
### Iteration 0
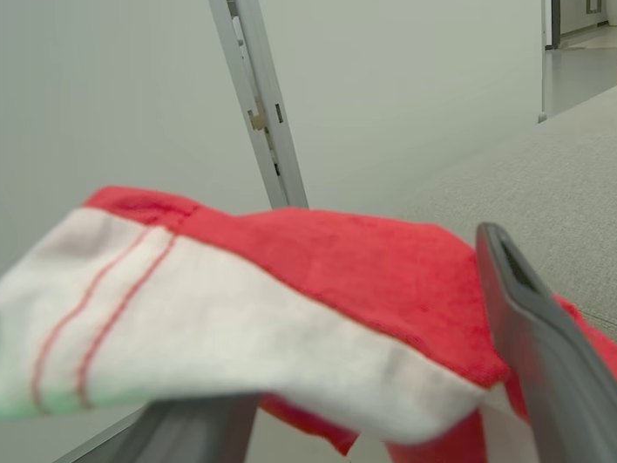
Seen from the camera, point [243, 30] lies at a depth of 29.0 inches.

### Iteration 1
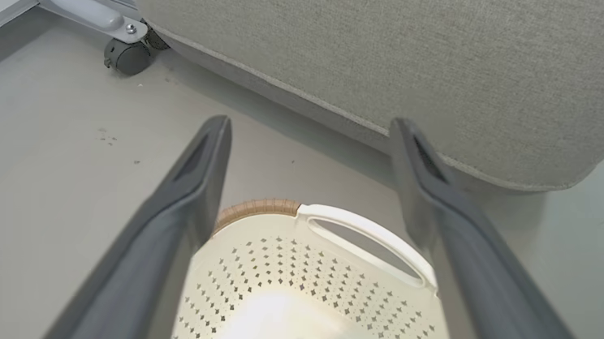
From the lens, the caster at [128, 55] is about 21.9 inches away.

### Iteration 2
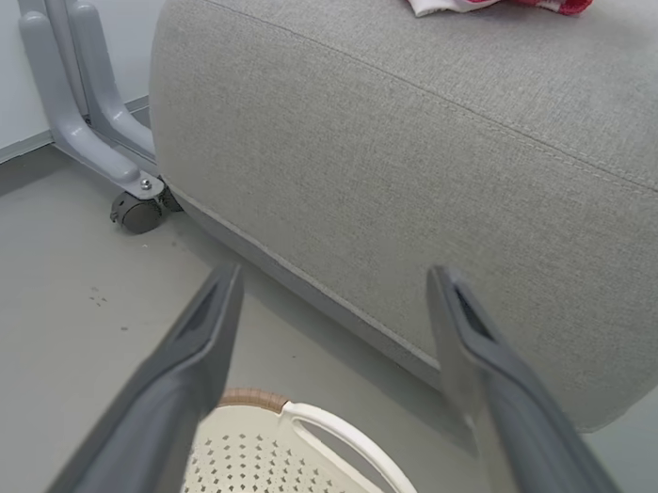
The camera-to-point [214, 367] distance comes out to 3.2 inches.
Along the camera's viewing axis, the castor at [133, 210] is 23.9 inches out.
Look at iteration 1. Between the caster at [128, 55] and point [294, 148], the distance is 11.0 inches.
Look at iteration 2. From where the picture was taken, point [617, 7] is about 17.1 inches away.
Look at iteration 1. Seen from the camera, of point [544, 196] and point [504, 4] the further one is point [544, 196].
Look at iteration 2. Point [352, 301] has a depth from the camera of 17.2 inches.
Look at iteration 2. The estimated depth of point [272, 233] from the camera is 18.0 inches.
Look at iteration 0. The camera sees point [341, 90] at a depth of 33.9 inches.
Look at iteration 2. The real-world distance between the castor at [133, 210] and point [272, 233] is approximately 10.0 inches.
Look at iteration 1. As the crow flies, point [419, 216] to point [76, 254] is 18.0 inches.
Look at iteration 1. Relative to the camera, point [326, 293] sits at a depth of 15.3 inches.
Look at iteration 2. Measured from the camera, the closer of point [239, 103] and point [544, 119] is point [544, 119].
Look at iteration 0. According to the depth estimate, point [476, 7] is 39.7 inches from the camera.
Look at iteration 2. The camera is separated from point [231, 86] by 15.9 inches.
